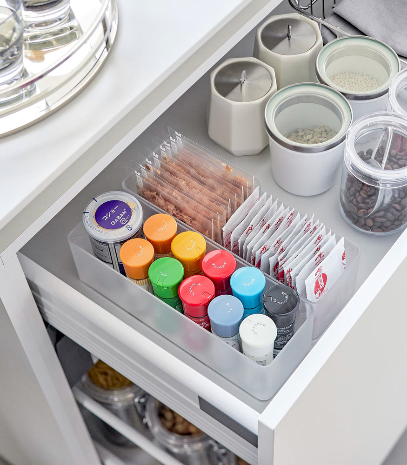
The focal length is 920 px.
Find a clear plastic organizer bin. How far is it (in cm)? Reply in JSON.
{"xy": [187, 327], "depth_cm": 104.4}
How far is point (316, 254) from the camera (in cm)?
105.4
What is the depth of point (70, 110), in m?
0.994
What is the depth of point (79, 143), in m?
0.964
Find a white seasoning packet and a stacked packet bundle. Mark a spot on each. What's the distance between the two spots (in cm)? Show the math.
White seasoning packet: pixel (294, 247), depth: about 107.5 cm
Stacked packet bundle: pixel (190, 183), depth: about 114.6 cm
Gap in the image plane: about 14.4 cm
Depth gap = 114.6 - 107.5 = 7.1 cm
Total distance = sqrt(gap in the image plane^2 + depth gap^2) = sqrt(14.4^2 + 7.1^2) = 16.1 cm
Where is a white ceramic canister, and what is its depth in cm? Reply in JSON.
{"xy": [301, 156], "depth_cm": 112.8}
